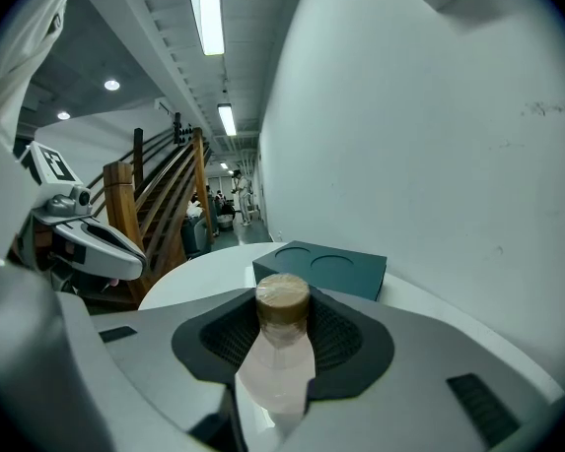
### As seen in the photo, which lies farther from the camera: point (200, 138) or point (402, 151)? Answer in JSON.
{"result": "point (200, 138)"}

### Is point (403, 136) more in the foreground than point (241, 105)? Answer in JSON.
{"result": true}

### At what distance from the camera does point (270, 307) appear? Report lengths in mm. Answer in JSON.
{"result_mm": 77}

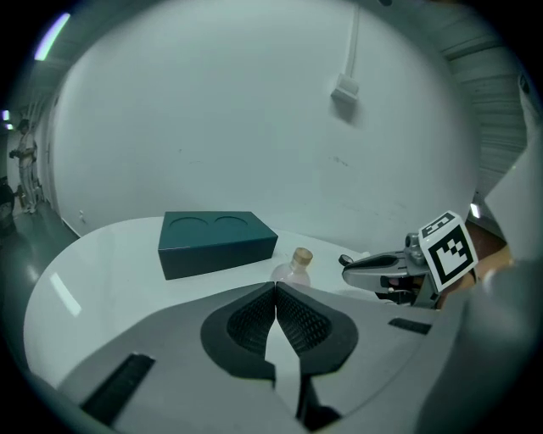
### As seen in the photo, which lies farther from the camera: point (310, 291) or point (328, 175)? Answer in JSON.
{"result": "point (328, 175)"}

### Is point (200, 271) more in the foreground than point (389, 264)? Answer in JSON.
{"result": false}

### At what distance from the camera does point (353, 183) appear? Report lengths in mm. Answer in JSON.
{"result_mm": 445}

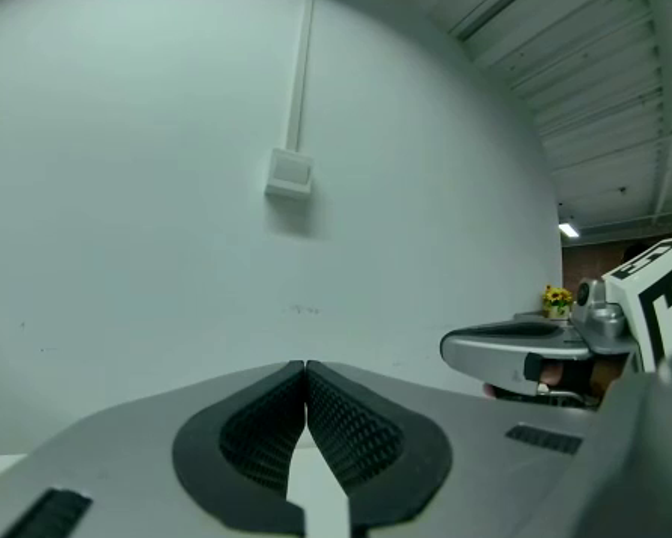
### As seen in the photo, which lies farther from the camera: point (249, 190) or point (329, 259)? Answer in JSON.
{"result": "point (329, 259)"}

### Is point (274, 127) more in the foreground than point (384, 125)? Answer in JSON.
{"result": true}

### At what distance from the camera does point (309, 112) appear? Report lengths in mm. Answer in JSON.
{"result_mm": 470}

